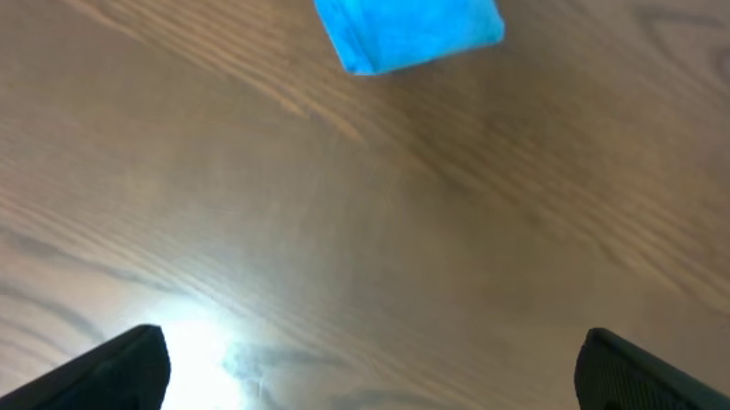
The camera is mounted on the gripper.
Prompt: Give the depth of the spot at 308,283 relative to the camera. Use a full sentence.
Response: Seen from the camera, the spot at 308,283 lies at a depth of 389mm.

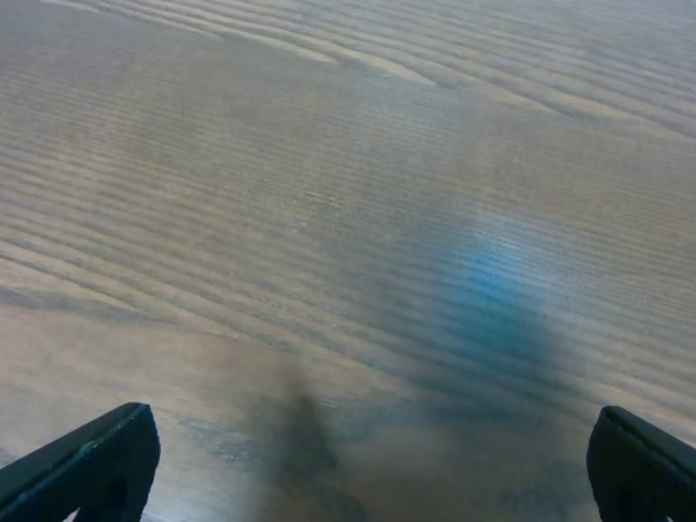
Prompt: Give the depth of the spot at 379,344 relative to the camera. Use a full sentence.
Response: Seen from the camera, the spot at 379,344 lies at a depth of 196mm.

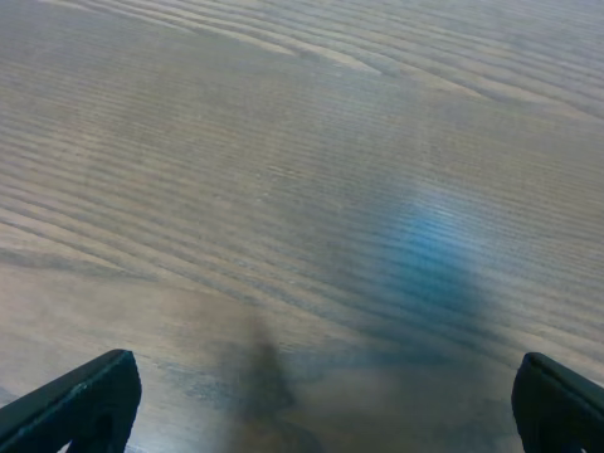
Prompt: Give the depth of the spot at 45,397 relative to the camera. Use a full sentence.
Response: Seen from the camera, the spot at 45,397 lies at a depth of 72mm.

